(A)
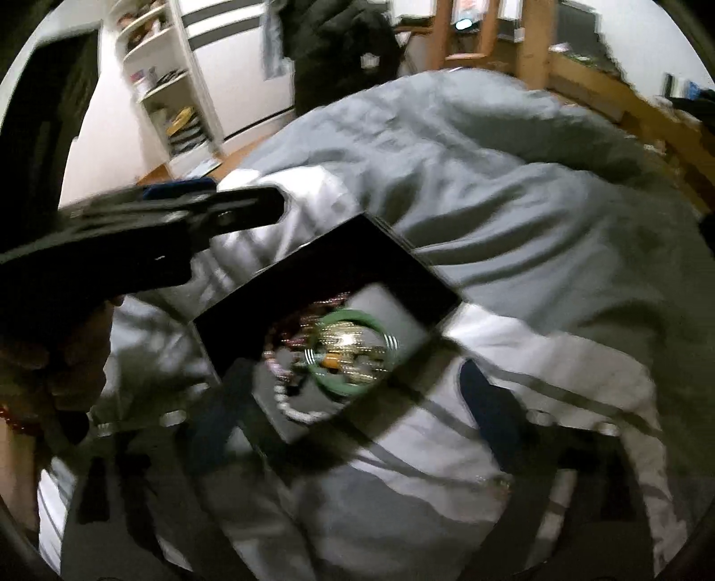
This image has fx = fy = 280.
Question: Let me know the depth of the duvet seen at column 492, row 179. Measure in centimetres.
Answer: 26.8 centimetres

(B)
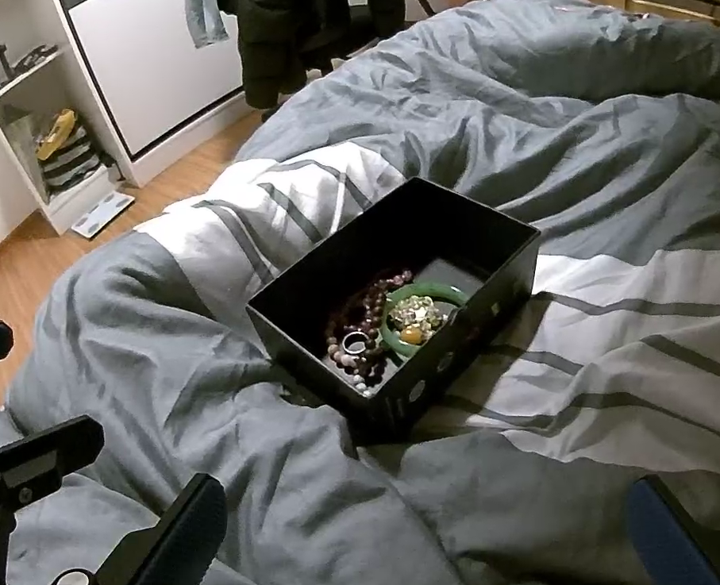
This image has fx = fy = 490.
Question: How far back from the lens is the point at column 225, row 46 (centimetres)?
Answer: 204.7 centimetres

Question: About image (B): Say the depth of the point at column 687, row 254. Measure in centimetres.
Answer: 29.0 centimetres

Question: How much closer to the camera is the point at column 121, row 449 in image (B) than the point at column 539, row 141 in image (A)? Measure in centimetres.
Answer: 4.5 centimetres

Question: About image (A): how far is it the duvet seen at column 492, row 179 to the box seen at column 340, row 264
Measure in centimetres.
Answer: 19.6 centimetres

